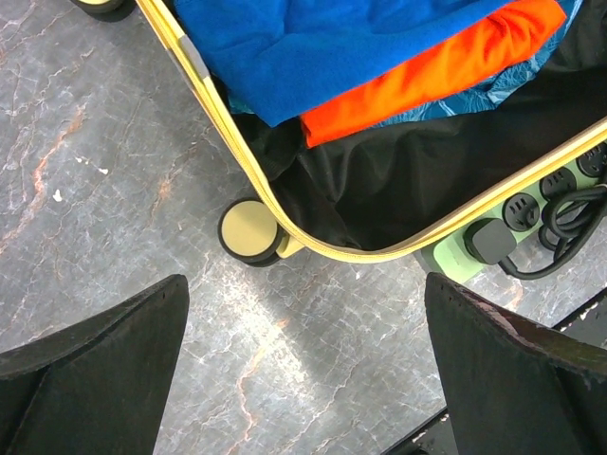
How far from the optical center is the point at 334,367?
398mm

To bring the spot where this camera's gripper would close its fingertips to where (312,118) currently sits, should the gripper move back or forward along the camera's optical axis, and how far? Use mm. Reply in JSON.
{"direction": "forward", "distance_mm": 172}

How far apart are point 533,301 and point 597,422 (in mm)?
403

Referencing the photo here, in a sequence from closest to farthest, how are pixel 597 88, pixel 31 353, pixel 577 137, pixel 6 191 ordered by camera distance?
pixel 31 353 < pixel 577 137 < pixel 597 88 < pixel 6 191

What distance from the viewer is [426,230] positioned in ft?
0.953

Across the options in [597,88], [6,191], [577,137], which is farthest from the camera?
[6,191]

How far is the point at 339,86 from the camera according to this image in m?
0.308

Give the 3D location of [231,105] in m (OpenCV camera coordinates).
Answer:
(-0.058, -0.098, 0.332)

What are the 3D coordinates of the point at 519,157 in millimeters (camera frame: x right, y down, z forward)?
(170, -55, 318)

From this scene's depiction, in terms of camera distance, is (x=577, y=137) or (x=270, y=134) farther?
(x=270, y=134)

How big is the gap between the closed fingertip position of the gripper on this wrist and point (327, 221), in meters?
0.162

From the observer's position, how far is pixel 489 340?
9.4cm

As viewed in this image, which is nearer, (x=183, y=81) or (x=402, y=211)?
(x=402, y=211)

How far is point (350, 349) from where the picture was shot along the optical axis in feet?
1.308

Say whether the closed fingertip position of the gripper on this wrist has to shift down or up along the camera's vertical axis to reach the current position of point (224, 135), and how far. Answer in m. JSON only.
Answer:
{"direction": "up", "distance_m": 0.080}

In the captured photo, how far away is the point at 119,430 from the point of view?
9.5 centimetres

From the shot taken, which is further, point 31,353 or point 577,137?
point 577,137

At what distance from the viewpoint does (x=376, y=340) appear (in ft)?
1.314

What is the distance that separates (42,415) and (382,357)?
0.368 meters

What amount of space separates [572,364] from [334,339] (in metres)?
0.341

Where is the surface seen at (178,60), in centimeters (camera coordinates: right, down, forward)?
(-8.2, -11.0, 27.0)

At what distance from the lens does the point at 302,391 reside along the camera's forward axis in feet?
1.300

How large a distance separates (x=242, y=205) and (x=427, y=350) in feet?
0.761

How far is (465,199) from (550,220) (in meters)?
0.105

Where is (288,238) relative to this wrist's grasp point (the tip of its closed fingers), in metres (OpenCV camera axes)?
(-0.013, -0.010, 0.194)

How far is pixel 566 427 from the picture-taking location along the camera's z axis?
0.216 feet

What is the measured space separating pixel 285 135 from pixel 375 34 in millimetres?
107
